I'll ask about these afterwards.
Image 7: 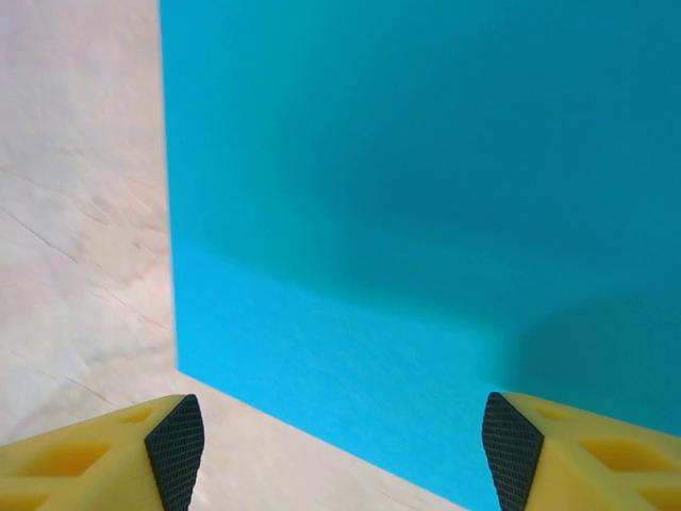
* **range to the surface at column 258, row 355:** 13.4 cm
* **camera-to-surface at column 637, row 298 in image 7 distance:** 8.2 cm
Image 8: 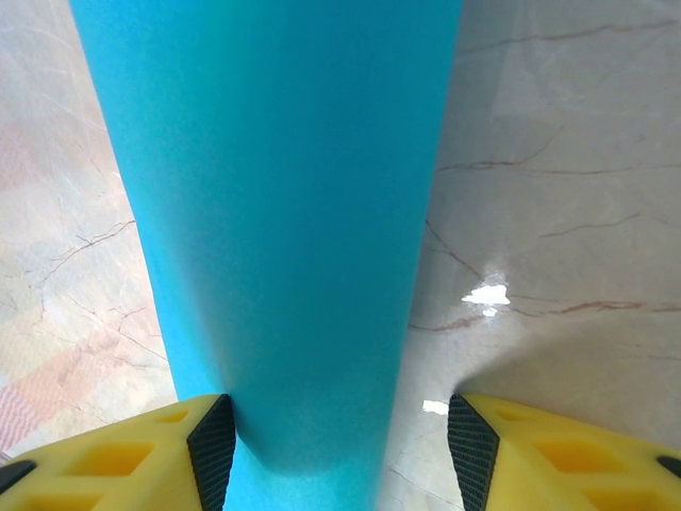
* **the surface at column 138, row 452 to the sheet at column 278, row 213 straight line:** 4.7 cm
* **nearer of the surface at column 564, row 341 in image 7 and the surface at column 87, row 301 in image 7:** The surface at column 564, row 341 in image 7
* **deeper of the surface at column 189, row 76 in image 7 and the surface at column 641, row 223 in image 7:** The surface at column 189, row 76 in image 7
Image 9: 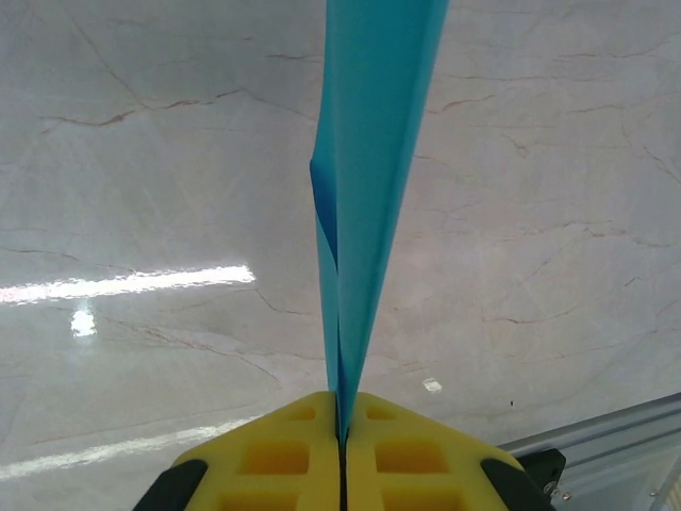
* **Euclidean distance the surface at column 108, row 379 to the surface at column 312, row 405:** 14.7 cm
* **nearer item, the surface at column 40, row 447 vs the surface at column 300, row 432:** The surface at column 300, row 432
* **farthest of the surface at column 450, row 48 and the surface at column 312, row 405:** The surface at column 450, row 48
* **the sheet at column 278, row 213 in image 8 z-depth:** 7.6 cm
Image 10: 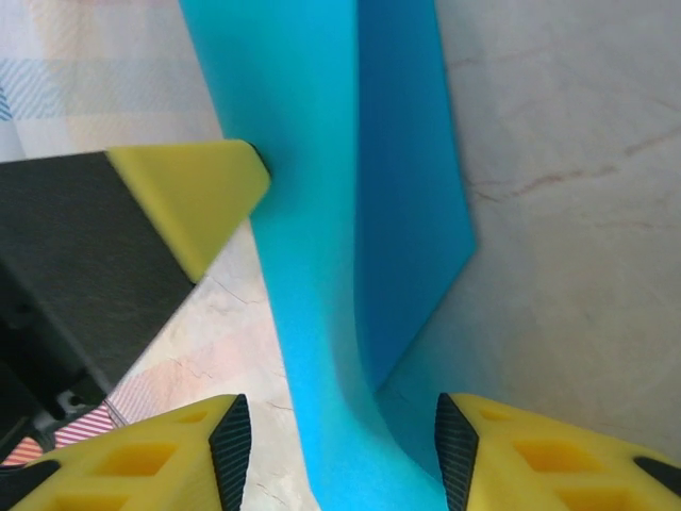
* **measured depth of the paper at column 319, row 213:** 12.1 cm
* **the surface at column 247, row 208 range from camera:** 11.4 cm
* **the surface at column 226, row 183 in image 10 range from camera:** 11.0 cm
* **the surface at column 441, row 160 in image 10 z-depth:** 8.7 cm
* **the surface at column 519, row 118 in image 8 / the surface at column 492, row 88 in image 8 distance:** 0.6 cm
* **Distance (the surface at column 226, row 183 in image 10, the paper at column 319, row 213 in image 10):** 2.8 cm
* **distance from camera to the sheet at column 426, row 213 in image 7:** 9.5 cm
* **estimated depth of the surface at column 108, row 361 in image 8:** 18.5 cm
